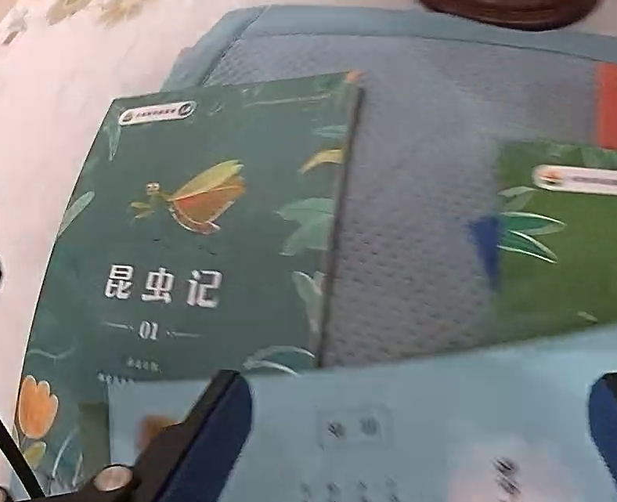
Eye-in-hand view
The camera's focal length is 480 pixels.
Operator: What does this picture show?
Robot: Several illustrated books with Chinese titles lie on and around a grey-blue textured mat, with dark gripper fingers at the bottom of the view.
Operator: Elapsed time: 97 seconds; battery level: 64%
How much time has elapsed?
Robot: The elapsed time is 97 seconds.
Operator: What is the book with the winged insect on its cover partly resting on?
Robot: A grey-blue textured mat
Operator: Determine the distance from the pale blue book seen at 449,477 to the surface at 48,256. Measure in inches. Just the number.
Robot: 9.7
